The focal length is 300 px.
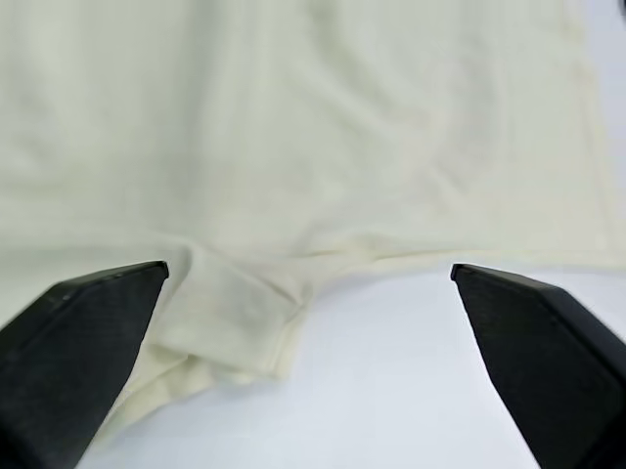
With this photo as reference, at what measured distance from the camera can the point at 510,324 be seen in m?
0.07

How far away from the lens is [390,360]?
7.08 inches

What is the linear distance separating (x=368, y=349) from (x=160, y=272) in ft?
0.42

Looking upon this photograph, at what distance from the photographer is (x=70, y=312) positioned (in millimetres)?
61

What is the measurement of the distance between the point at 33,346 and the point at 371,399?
0.16 m

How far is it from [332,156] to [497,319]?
14.5cm

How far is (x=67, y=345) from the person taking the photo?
0.198ft

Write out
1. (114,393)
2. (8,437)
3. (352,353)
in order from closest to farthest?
1. (8,437)
2. (114,393)
3. (352,353)

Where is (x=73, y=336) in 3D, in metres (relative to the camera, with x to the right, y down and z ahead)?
(-0.050, 0.018, 0.062)

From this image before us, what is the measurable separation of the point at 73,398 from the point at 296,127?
173 millimetres

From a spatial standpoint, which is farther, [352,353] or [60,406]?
[352,353]

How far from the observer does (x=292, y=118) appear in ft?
0.62

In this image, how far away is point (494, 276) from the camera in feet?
0.26

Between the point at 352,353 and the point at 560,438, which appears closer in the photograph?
the point at 560,438

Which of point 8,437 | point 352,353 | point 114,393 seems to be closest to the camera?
point 8,437

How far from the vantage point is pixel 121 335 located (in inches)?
3.08

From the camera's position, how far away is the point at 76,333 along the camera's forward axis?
2.47 inches

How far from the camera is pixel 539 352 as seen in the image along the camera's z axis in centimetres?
6.3

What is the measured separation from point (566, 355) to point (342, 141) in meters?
0.17

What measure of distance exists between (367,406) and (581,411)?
133mm

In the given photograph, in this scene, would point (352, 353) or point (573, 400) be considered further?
point (352, 353)

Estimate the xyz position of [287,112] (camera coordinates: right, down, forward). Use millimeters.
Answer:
(-16, -88, 188)

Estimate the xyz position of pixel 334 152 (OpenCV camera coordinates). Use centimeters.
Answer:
(1.4, -6.5, 19.4)
